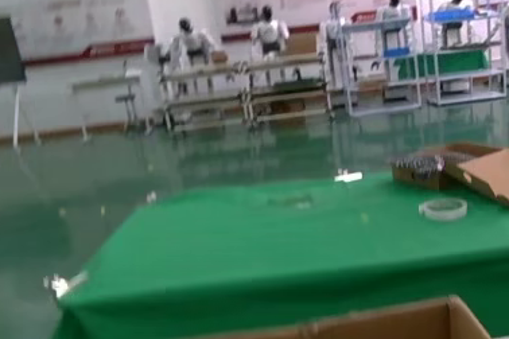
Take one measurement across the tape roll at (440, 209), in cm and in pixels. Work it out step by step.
Actual size: about 9.4 cm
Opposite edges: (419, 210), (466, 210)
Size in the image = 466 - 419 = 47 px
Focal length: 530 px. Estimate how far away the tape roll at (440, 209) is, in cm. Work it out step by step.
Depth = focal length * actual size / size in the image = 530 * 9.4 / 47 = 106.0 cm
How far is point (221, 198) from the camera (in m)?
1.338
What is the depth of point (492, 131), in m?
4.912
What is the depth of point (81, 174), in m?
5.015
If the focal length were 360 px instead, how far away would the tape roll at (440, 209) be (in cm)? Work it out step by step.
Depth = focal length * actual size / size in the image = 360 * 9.4 / 47 = 72.0 cm
